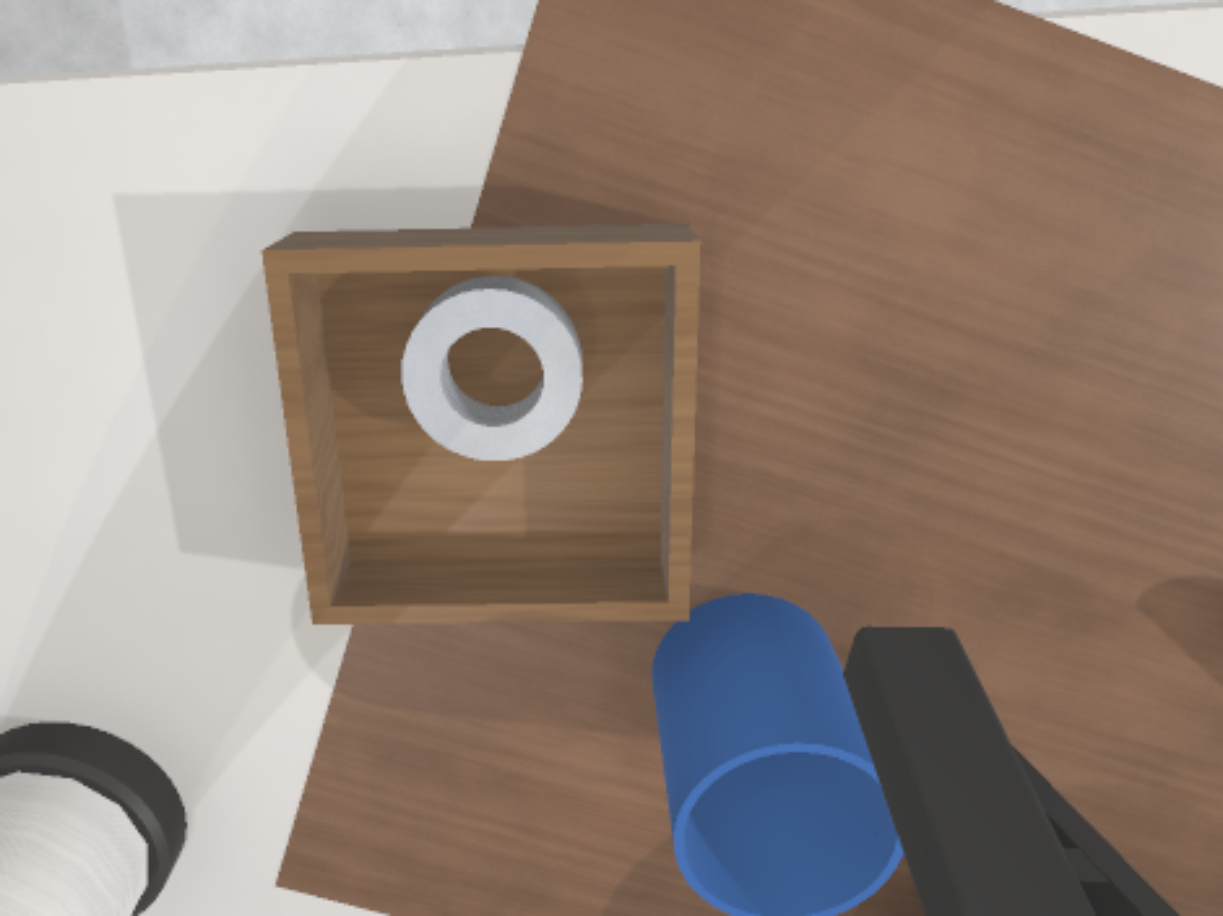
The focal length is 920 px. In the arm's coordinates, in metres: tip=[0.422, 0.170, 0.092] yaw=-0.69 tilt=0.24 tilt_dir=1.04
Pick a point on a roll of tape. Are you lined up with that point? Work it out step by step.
Roll of tape: at (469, 415)
Where the gripper would land: (521, 254)
Error right in the picture ≈ -0.017 m
Error up in the picture ≈ -0.054 m
Picture right, in the arm's axes = (cos(yaw), sin(yaw)) = (cos(-0.69), sin(-0.69)) = (0.771, -0.637)
Picture up, in the arm's axes = (-sin(yaw), cos(yaw)) = (0.637, 0.771)
Move = error right · picture right + error up · picture up = -0.017 · (0.771, -0.637) + (-0.054) · (0.637, 0.771) = (-0.048, -0.031) m
Target = tip + move = (0.422, 0.170) + (-0.048, -0.031) = (0.374, 0.139) m
Distance to move = √((-0.048)² + (-0.031)²) = 0.057 m
Lined up (within 0.02 m)? 0.057 ≥ 0.02, so no
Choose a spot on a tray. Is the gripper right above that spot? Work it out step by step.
Tray: at (472, 519)
Where the gripper would land: (521, 254)
Error right in the picture ≈ -0.016 m
Error up in the picture ≈ -0.098 m
Picture right, in the arm's axes = (cos(yaw), sin(yaw)) = (cos(-0.69), sin(-0.69)) = (0.771, -0.637)
Picture up, in the arm's axes = (-sin(yaw), cos(yaw)) = (0.637, 0.771)
Move = error right · picture right + error up · picture up = -0.016 · (0.771, -0.637) + (-0.098) · (0.637, 0.771) = (-0.075, -0.065) m
Target = tip + move = (0.422, 0.170) + (-0.075, -0.065) = (0.347, 0.105) m
Distance to move = √((-0.075)² + (-0.065)²) = 0.099 m
Lined up (within 0.02 m)? 0.099 ≥ 0.02, so no
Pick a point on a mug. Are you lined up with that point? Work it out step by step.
Mug: at (771, 808)
Where the gripper would land: (521, 254)
Error right in the picture ≈ 0.092 m
Error up in the picture ≈ -0.190 m
Picture right, in the arm's axes = (cos(yaw), sin(yaw)) = (cos(-0.69), sin(-0.69)) = (0.771, -0.637)
Picture up, in the arm's axes = (-sin(yaw), cos(yaw)) = (0.637, 0.771)
Move = error right · picture right + error up · picture up = 0.092 · (0.771, -0.637) + (-0.190) · (0.637, 0.771) = (-0.050, -0.205) m
Target = tip + move = (0.422, 0.170) + (-0.050, -0.205) = (0.372, -0.035) m
Distance to move = √((-0.050)² + (-0.205)²) = 0.211 m
Lined up (within 0.02 m)? 0.211 ≥ 0.02, so no
